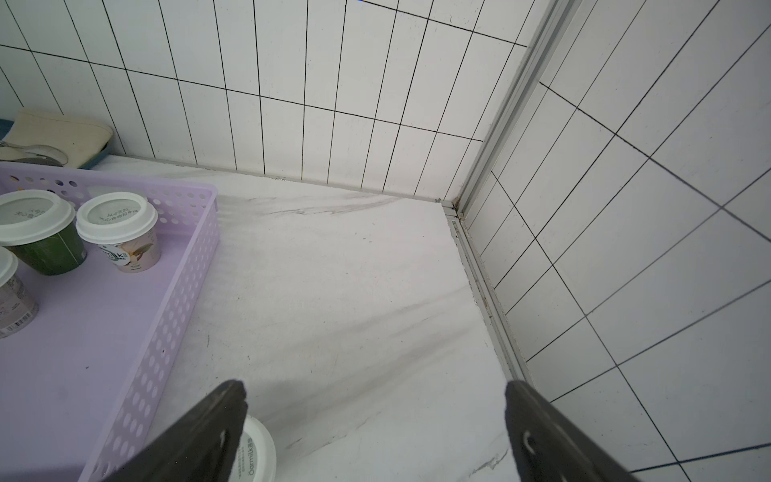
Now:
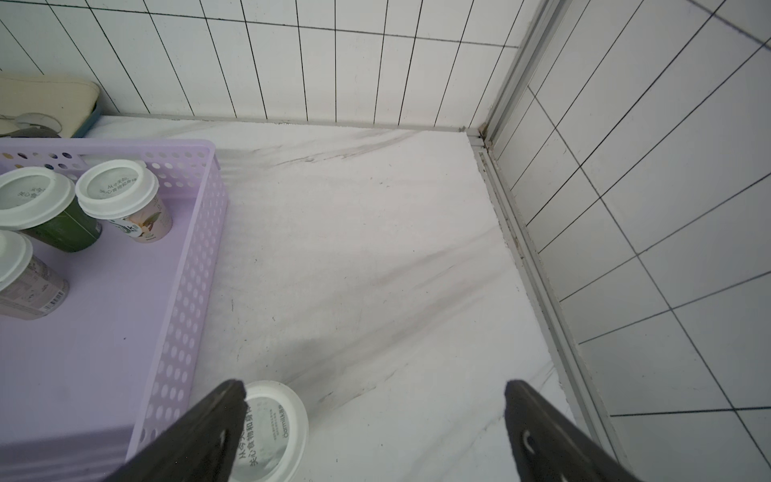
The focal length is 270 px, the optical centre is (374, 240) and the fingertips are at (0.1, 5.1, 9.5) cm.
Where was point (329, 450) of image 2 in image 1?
out of view
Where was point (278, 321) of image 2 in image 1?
[252, 360]
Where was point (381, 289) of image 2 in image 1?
[358, 336]
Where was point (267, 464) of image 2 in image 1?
out of view
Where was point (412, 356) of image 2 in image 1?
[385, 404]
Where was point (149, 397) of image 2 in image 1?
[112, 423]
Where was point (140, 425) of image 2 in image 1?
[95, 457]
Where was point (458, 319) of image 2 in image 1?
[431, 370]
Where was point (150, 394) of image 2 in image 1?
[114, 420]
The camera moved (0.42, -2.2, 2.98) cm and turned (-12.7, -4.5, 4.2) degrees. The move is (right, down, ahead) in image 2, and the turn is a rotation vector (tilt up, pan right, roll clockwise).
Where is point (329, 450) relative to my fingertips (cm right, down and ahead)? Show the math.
In image 1: out of view, so can't triangulate
Estimated depth: about 25.7 cm
Right of the camera: about -4.3 cm
Down from the camera: about 18.6 cm
From the fingertips = (right, down, depth) - fingertips = (-4.3, 18.6, 25.7) - (0.1, 5.1, 9.5) = (-4.4, 13.5, 16.2) cm
Between the fingers? no
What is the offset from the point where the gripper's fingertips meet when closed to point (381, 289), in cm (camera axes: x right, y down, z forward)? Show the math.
In image 1: (358, 336)
Lens distortion: small, but non-square pixels can throw off triangulation
Estimated depth: about 34.9 cm
Right of the camera: about 0.9 cm
Down from the camera: about 5.9 cm
From the fingertips = (right, down, depth) - fingertips = (0.9, 5.9, 34.9) - (0.1, 5.1, 9.5) = (0.8, 0.8, 25.4) cm
Between the fingers? no
